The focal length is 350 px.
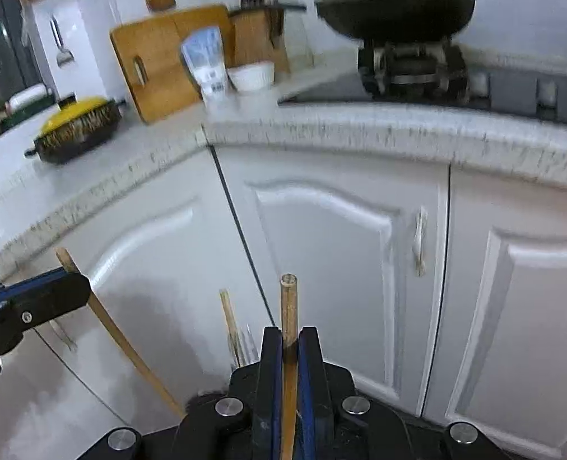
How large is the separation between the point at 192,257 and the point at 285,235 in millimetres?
194

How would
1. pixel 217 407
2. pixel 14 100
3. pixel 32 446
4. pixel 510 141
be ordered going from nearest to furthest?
pixel 217 407
pixel 510 141
pixel 32 446
pixel 14 100

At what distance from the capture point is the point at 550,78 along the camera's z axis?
19.48 inches

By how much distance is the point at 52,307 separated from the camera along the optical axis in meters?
0.132

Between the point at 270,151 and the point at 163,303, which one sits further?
the point at 163,303

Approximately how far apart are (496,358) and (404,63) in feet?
1.831

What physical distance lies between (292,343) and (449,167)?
34.9 cm

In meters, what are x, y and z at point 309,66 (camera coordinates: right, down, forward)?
(0.082, -0.519, 1.004)

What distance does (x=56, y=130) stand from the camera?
26.58 inches

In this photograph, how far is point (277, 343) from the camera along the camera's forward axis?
0.107 metres

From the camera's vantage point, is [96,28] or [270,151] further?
[96,28]

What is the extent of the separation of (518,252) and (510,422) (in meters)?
0.431

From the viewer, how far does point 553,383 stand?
40.1cm

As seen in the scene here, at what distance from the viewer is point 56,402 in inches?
19.01

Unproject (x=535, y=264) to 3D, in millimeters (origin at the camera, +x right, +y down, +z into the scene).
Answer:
(321, 39, 352)

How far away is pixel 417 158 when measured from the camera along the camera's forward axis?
15.57 inches

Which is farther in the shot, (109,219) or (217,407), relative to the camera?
(109,219)

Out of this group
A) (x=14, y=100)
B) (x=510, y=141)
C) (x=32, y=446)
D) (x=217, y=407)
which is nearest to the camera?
(x=217, y=407)

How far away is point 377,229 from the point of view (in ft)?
1.667

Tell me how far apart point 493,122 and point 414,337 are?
0.410m

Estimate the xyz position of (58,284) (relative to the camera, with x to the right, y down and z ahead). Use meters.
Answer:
(-0.107, 0.024, 0.138)

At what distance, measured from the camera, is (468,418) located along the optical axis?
601mm

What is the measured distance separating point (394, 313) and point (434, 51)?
522 mm
